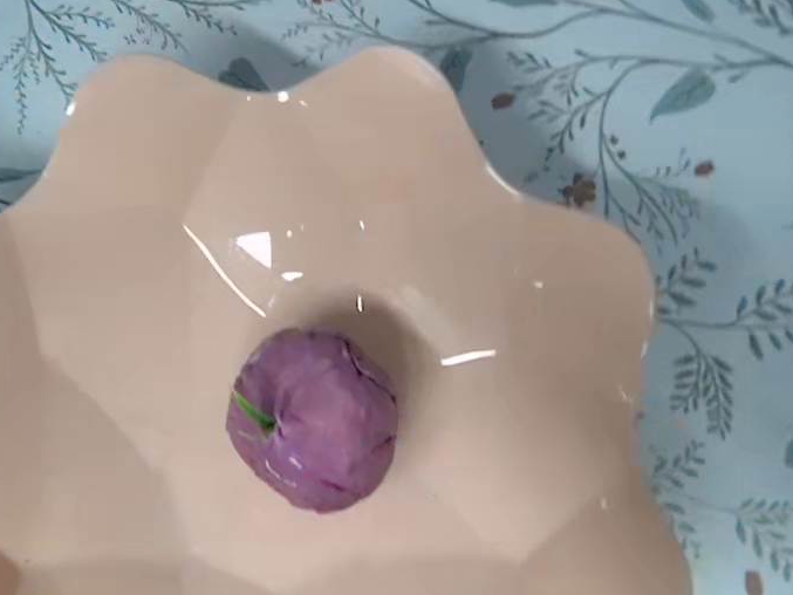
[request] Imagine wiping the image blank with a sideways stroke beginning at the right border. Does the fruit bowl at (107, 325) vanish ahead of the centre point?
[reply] No.
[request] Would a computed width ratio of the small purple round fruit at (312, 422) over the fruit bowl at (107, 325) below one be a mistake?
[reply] No.
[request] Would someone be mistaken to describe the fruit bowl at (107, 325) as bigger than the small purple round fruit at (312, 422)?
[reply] No.
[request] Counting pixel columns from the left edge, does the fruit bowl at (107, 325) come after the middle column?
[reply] No.
